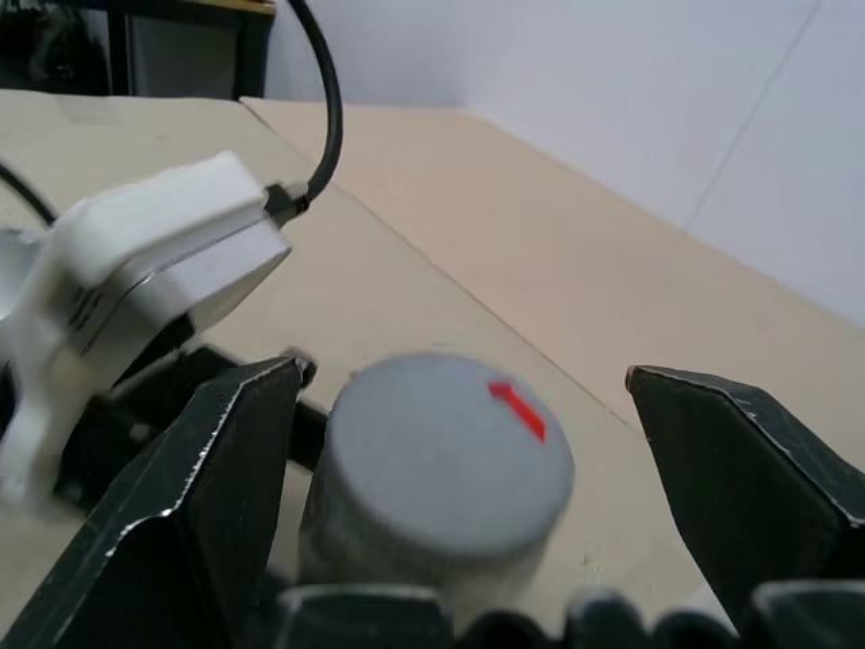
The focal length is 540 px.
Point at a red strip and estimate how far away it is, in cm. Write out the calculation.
Position in the image: (503, 391)
Edge pixels: (493, 383), (545, 431)
Size in pixels = √((545 - 493)² + (431 - 383)²) = 71 px
Actual size ≈ 1.6 cm
Depth = focal length · actual size / size in pixels = 540 · 1.6 / 71 = 12.2 cm
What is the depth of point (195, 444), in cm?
6.5
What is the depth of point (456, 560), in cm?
9.9
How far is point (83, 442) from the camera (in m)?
0.131
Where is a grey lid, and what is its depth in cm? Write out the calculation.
Position in the image: (434, 456)
Edge pixels: (332, 417), (569, 492)
Size in pixels = √((569 - 332)² + (492 - 417)²) = 249 px
Actual size ≈ 5.2 cm
Depth = focal length · actual size / size in pixels = 540 · 5.2 / 249 = 11.3 cm
